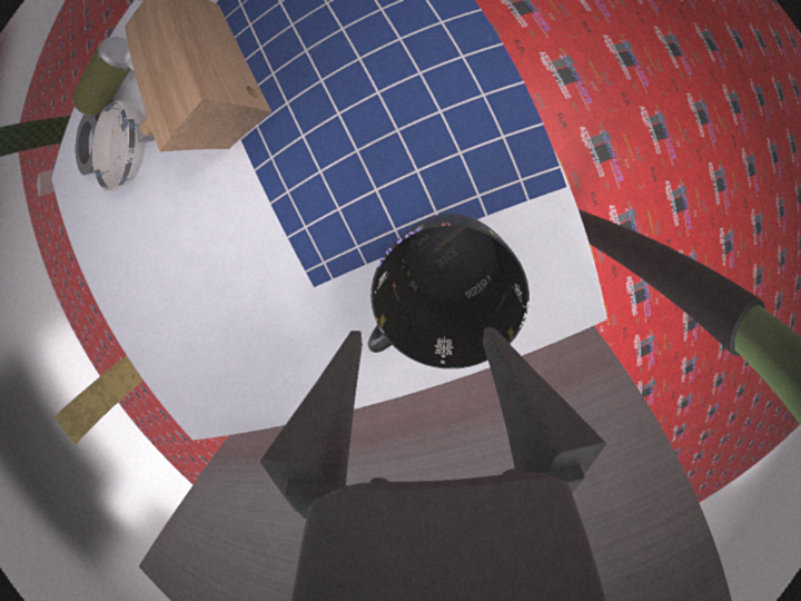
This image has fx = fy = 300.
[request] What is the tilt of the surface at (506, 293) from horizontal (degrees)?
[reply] 86°
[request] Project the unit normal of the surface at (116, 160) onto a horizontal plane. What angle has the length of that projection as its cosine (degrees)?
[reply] 90°
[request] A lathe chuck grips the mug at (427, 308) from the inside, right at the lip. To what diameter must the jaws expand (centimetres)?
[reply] 9.7 cm
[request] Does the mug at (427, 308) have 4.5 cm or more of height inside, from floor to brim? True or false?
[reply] true
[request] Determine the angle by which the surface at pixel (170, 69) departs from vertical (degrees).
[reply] 90°
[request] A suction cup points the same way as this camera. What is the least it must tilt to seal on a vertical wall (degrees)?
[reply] 64°
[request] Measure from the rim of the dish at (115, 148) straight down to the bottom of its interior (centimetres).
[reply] 3.1 cm
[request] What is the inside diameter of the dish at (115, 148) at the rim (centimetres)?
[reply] 13.2 cm
